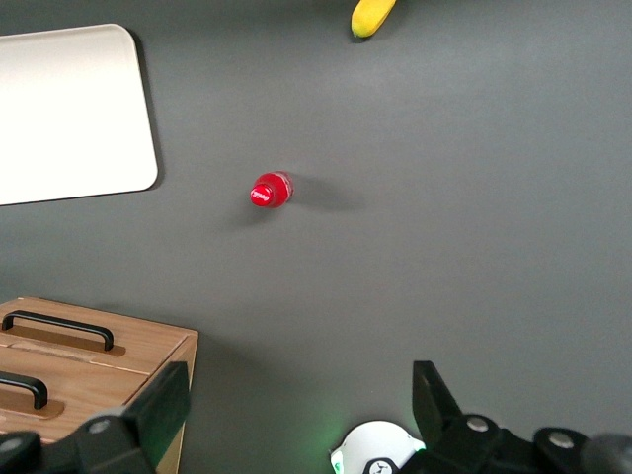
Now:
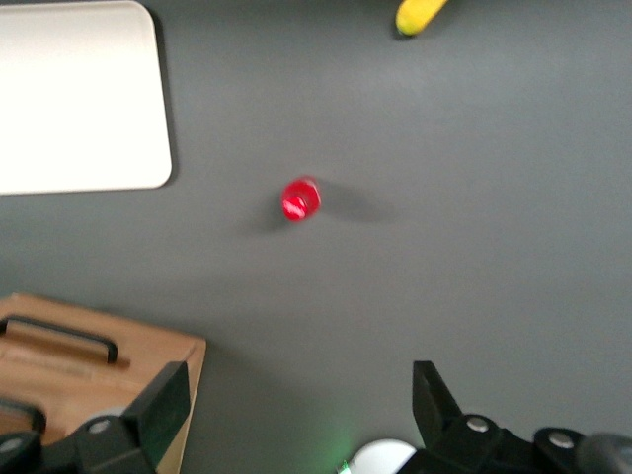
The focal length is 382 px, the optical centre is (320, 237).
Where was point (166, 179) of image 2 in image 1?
[153, 181]
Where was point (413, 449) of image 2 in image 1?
[400, 428]
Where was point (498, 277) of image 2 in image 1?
[466, 256]
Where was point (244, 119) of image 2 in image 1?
[220, 123]
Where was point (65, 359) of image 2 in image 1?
[65, 348]
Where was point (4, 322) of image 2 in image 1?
[10, 319]
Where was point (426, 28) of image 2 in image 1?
[378, 30]
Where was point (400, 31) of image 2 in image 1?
[355, 34]
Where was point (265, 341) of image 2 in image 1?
[252, 329]
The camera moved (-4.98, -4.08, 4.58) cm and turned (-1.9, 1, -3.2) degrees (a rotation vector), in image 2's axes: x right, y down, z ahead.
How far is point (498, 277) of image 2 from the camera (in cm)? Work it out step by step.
Same point in image 1: (466, 256)
Lens distortion: small
With the camera's turn undone = (466, 256) rotated by (1.9, -1, 3.2) degrees = (457, 251)
Parallax in x = 457 − 498 = -41 px
Pixels from centre = 457 − 320 = 137 px
Depth = (focal length × move right − pixels from centre × move ahead) / parallax = (382 × (-4.98) − 137 × 4.58) / (-41) = (-1902.36 − 627.46) / (-41) = -2529.82 / (-41) = 61.7 cm
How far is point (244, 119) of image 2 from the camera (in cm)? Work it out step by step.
Same point in image 1: (220, 123)
Lens distortion: small
With the camera's turn undone = (220, 123) rotated by (1.9, -1, 3.2) degrees = (219, 103)
Parallax in x = 219 − 244 = -25 px
Pixels from centre = 219 − 320 = -101 px
Depth = (focal length × move right − pixels from centre × move ahead) / parallax = (382 × (-4.98) − (-101) × 4.58) / (-25) = (-1902.36 − (-462.58)) / (-25) = -1439.78 / (-25) = 57.6 cm
